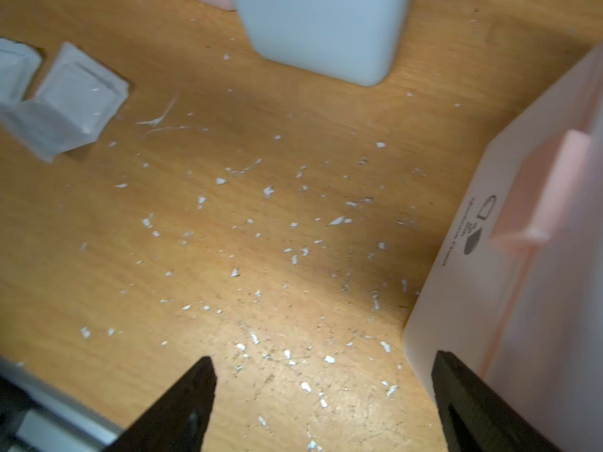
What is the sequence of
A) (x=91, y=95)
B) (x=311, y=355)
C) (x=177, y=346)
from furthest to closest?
(x=91, y=95) > (x=177, y=346) > (x=311, y=355)

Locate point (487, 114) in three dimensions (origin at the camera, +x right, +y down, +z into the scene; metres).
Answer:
(0.181, -0.101, 0.230)

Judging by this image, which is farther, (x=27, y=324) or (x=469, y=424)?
(x=27, y=324)

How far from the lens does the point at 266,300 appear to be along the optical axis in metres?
0.24

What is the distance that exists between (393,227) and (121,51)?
1.173ft

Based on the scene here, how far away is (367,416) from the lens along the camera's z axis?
0.680 feet

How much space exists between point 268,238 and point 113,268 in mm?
158

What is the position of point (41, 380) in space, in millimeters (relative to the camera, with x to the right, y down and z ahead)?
(-241, 135, 258)

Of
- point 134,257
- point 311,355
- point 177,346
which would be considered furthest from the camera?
point 134,257

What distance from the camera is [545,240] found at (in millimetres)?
91

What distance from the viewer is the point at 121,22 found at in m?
0.32

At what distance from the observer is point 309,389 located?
0.22m

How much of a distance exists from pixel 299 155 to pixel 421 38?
172mm

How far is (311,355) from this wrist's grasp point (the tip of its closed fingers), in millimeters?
139

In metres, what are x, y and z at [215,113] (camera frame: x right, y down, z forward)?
(-0.090, -0.112, 0.277)

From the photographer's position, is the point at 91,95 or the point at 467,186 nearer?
the point at 467,186

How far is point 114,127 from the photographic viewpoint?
0.958 ft

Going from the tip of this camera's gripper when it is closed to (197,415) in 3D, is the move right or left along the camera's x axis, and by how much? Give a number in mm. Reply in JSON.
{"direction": "left", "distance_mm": 44}

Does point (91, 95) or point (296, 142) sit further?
point (91, 95)

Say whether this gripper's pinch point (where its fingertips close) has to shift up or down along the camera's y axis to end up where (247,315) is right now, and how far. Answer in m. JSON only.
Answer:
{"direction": "down", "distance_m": 0.026}

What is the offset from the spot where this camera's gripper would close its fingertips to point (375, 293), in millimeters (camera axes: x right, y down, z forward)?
(59, 6, 126)

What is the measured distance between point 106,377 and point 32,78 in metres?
0.32

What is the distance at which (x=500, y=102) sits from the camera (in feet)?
0.75

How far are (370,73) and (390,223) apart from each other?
0.441 ft

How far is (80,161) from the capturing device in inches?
11.48

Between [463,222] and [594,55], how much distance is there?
11.1 cm

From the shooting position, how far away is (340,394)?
0.700ft
